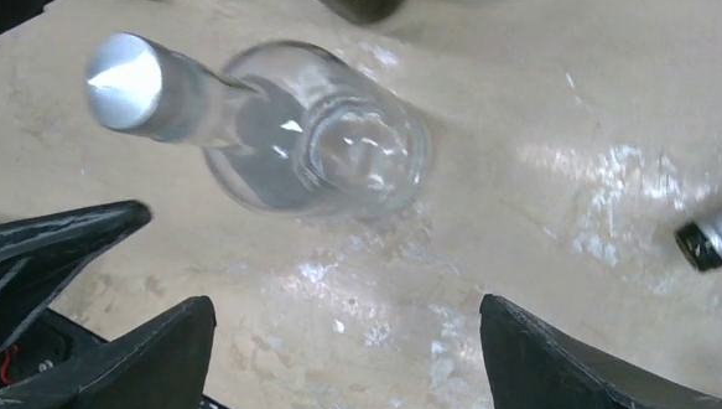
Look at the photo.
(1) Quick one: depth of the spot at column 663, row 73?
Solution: Close to 33.7 centimetres.
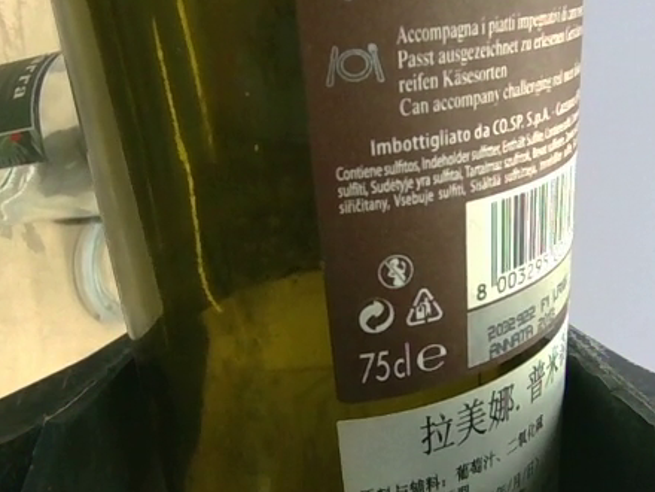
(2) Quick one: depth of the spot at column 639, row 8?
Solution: Close to 57.6 centimetres.
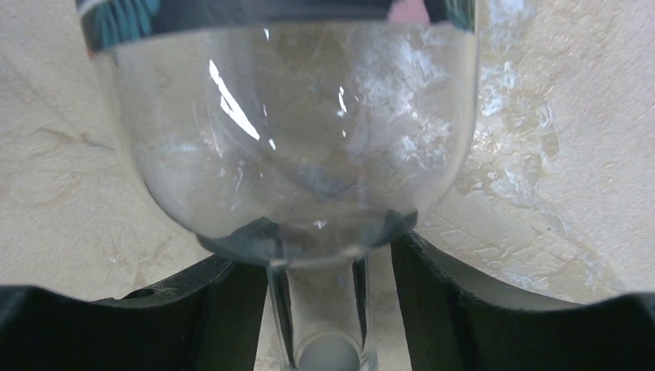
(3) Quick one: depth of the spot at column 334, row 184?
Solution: Close to 12.7 centimetres.
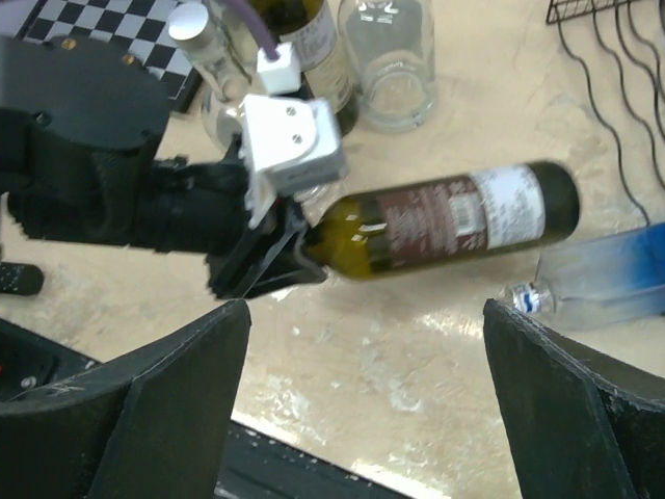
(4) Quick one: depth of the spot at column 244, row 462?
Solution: Close to 46.0 centimetres.
